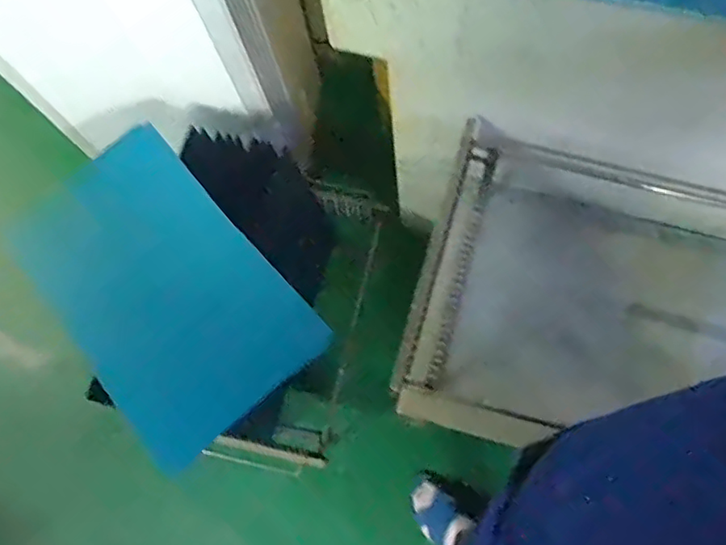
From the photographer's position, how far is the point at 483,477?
4.667ft

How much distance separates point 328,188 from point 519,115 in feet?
2.11

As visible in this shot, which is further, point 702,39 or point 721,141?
point 721,141

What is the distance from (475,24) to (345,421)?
981 millimetres

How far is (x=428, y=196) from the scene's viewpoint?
123.1 cm

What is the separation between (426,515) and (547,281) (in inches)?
25.74

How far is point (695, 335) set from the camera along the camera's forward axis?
98.3 centimetres

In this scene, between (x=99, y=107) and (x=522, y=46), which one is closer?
(x=522, y=46)

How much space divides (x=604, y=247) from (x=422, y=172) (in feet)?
1.21

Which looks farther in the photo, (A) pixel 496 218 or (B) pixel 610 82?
(A) pixel 496 218

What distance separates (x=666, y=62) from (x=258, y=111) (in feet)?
2.95

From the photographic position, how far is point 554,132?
0.89 m

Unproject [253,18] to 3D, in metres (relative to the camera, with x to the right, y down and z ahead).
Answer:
(-0.209, -0.487, 1.159)

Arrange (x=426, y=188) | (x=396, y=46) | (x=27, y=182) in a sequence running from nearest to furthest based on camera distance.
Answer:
(x=396, y=46)
(x=426, y=188)
(x=27, y=182)

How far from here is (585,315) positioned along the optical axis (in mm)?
1023

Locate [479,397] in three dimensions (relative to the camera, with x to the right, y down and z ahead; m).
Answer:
(0.189, 0.202, 0.954)

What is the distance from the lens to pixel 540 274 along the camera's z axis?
105.1 centimetres

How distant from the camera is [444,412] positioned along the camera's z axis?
0.96 m

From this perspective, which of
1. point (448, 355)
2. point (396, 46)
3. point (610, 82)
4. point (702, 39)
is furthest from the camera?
point (448, 355)

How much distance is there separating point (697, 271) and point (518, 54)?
20.70 inches

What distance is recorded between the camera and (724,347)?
3.165ft

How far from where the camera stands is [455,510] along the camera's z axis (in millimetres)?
1339

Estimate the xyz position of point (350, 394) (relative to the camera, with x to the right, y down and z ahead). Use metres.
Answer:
(-0.028, 0.297, 1.457)
